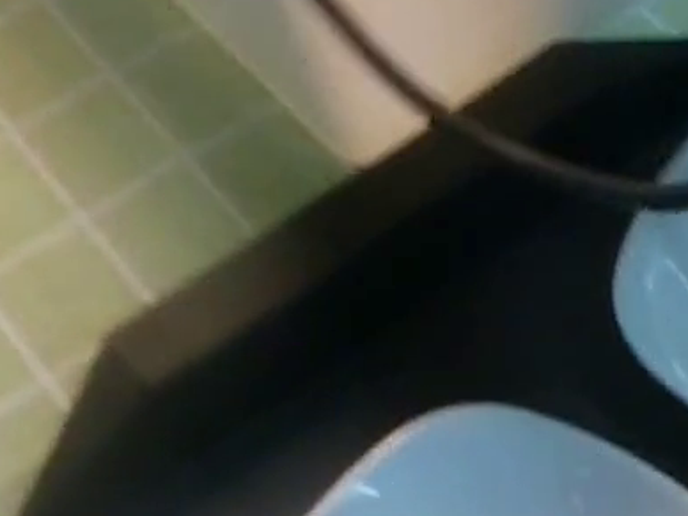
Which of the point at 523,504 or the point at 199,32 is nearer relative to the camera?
the point at 523,504

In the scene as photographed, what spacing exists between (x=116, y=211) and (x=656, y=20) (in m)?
0.18

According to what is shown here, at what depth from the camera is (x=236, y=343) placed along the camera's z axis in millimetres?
446

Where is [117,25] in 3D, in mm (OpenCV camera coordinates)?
(-73, -75, 556)

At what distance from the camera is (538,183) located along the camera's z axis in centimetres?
47.9

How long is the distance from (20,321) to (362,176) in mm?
111

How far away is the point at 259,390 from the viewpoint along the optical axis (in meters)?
0.46

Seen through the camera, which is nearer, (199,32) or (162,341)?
(162,341)

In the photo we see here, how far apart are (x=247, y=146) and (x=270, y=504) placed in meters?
0.13

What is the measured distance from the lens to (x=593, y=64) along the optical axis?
48.4 cm

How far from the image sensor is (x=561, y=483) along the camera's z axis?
1.371 ft

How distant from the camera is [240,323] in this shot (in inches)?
17.57

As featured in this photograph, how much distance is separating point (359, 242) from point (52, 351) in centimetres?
9.9

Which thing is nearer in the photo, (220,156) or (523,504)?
(523,504)

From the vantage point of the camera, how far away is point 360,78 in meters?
0.47

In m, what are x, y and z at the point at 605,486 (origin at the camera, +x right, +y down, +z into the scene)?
(0.068, 0.060, 0.415)

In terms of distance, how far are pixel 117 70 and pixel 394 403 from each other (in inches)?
6.26

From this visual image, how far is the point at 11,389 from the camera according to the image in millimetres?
482

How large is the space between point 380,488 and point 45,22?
0.740 feet

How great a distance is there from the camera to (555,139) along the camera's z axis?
47.7 centimetres

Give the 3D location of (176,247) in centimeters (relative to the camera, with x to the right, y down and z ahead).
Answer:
(-5.0, -0.3, 50.2)
